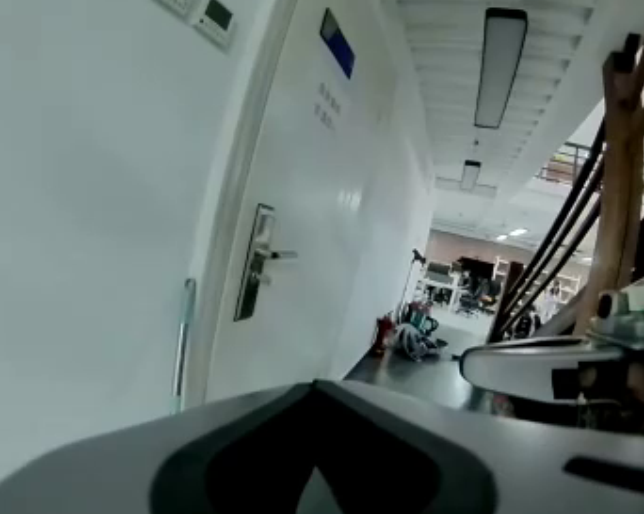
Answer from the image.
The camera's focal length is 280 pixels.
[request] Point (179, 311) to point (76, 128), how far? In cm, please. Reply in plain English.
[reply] Measured in 3D, the distance from point (179, 311) to point (76, 128) is 15.2 centimeters.
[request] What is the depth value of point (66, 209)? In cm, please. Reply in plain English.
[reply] Looking through the camera, point (66, 209) is about 11.9 centimeters away.
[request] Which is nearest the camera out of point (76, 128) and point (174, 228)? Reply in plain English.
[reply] Between point (174, 228) and point (76, 128), the nearer to the camera turns out to be point (76, 128).
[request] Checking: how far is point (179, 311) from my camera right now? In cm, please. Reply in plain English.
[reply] From the viewpoint of this photo, point (179, 311) is 21.4 centimeters away.
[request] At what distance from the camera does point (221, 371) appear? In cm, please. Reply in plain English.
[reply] The camera sees point (221, 371) at a depth of 27.9 centimeters.
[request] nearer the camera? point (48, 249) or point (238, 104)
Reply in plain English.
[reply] Depth-wise, of point (48, 249) and point (238, 104), the nearer is point (48, 249).
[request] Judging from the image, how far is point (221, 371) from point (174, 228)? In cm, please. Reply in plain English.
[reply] Point (174, 228) lies at a distance from point (221, 371) of about 16.9 centimeters.
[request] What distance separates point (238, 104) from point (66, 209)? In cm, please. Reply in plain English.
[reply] Straight-line distance, point (238, 104) to point (66, 209): 13.7 centimeters.
